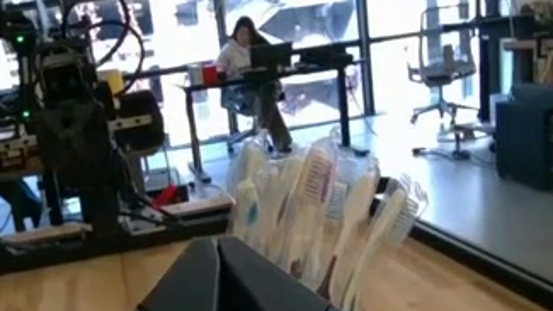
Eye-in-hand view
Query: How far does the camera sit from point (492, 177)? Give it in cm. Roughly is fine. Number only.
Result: 364
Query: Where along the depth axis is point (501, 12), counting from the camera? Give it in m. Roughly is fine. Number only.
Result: 4.27
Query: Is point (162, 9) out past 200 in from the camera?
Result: No
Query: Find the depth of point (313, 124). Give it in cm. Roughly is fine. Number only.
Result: 442
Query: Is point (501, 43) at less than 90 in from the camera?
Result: No
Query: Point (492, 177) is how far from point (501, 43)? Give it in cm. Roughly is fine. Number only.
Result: 102
